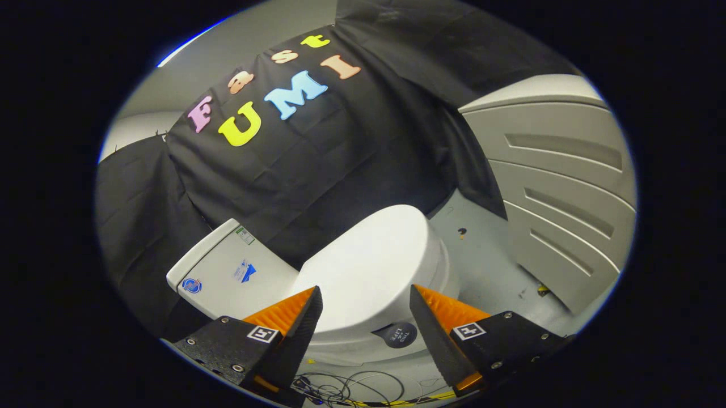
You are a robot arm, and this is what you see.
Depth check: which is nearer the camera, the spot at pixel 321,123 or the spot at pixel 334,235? the spot at pixel 321,123
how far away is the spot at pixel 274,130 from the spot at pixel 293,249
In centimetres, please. about 89.5cm
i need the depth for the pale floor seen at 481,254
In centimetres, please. about 67.0cm
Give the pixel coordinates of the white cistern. 227,272
